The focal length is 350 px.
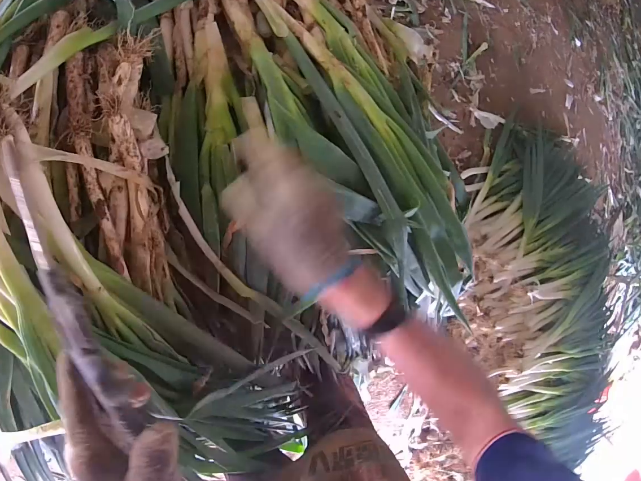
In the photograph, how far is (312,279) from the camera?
1.045 ft

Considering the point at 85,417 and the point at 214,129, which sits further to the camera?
the point at 214,129

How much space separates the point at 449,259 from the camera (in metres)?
0.624

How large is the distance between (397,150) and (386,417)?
1.437 m

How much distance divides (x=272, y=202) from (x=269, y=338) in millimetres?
433

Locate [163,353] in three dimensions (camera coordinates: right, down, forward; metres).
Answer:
(-0.226, 0.174, 0.462)

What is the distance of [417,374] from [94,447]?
0.292m

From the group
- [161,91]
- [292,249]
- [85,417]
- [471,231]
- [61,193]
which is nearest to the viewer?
[85,417]

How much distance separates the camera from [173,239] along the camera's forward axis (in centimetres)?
55.1

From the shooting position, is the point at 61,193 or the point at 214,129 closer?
the point at 61,193

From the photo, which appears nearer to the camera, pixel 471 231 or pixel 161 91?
pixel 161 91

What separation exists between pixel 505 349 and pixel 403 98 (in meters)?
1.097

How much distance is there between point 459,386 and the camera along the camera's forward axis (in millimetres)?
309

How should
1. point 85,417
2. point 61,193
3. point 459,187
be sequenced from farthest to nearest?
point 459,187
point 61,193
point 85,417

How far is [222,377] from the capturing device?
0.560 m

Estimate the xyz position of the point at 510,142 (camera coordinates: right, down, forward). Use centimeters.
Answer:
(91.8, -42.6, 140.6)

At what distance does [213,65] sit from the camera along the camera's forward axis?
49.7 centimetres

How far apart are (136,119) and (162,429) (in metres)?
0.407

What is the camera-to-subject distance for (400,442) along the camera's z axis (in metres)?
1.615

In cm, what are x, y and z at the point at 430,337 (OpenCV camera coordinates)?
(11.0, 9.4, 31.7)

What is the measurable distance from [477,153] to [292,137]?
1.177 metres

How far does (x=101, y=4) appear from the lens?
40.8 cm

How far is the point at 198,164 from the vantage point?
1.698 ft
